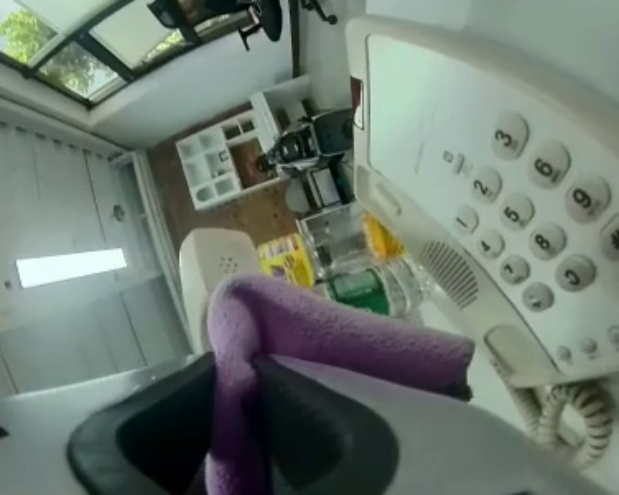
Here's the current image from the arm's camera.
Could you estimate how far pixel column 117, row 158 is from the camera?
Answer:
Estimated at 266.5 cm.
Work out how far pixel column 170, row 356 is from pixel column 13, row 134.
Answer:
Approximately 332.6 cm.
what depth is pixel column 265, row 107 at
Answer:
Estimated at 254.8 cm.
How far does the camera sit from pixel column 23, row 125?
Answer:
Its depth is about 119.7 cm.
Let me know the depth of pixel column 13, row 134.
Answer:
The camera is 111.1 cm from pixel column 13, row 134.
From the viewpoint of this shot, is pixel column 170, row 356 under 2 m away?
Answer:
No.
